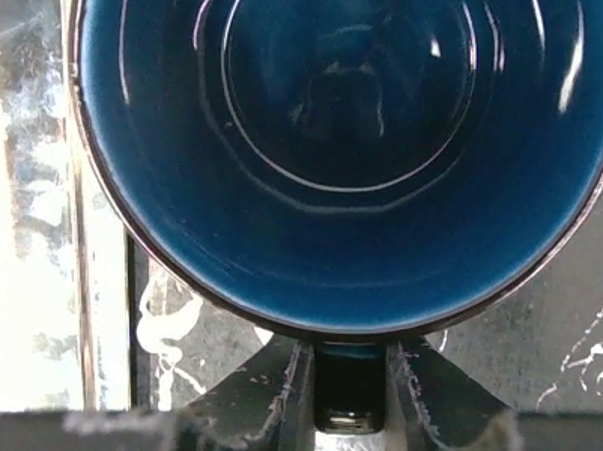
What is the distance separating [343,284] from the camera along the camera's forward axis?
0.12 meters

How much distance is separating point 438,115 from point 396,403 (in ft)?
0.32

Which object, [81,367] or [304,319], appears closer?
[304,319]

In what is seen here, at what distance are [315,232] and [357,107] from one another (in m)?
0.04

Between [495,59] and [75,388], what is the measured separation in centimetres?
17.6

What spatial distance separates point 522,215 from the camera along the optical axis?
4.29 inches

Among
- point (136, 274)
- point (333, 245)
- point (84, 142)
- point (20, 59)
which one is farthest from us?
point (136, 274)

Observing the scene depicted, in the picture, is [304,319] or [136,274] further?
[136,274]

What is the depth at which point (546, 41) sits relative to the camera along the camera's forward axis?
11.0 cm

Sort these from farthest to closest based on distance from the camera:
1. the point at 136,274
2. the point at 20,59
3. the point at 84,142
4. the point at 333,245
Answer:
the point at 136,274 > the point at 20,59 > the point at 333,245 > the point at 84,142

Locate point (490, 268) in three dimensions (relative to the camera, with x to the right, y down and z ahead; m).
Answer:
(0.035, 0.008, 0.107)

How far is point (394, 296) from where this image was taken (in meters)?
0.12

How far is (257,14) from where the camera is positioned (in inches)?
5.81

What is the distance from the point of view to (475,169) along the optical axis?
0.13 meters

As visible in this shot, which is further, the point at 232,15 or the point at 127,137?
the point at 232,15

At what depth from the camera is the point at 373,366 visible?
114 mm

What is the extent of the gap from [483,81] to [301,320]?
0.08m

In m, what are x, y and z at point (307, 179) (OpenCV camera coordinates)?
(0.002, -0.013, 0.162)

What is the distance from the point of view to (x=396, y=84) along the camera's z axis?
158 mm

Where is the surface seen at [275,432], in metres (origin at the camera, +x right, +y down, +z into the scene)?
(-0.003, 0.024, 0.069)

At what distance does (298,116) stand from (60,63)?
7.3 centimetres

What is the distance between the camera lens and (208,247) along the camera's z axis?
0.11m

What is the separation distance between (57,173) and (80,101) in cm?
10.1
